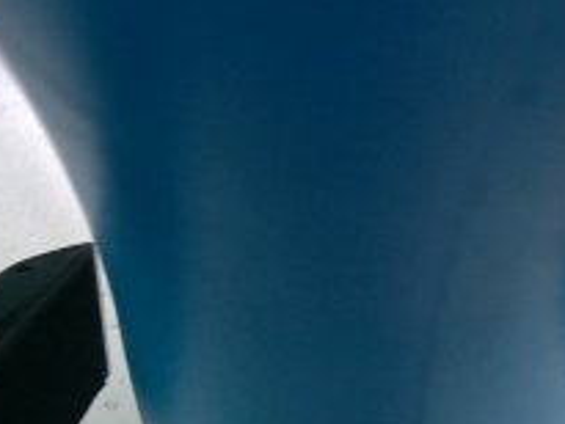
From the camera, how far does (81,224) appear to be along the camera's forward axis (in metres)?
0.216

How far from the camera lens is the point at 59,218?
0.720ft

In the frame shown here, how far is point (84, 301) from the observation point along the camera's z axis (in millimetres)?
89

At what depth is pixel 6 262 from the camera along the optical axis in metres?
0.205

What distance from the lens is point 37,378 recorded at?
76 millimetres

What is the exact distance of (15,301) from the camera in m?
0.077

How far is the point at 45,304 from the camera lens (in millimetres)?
78
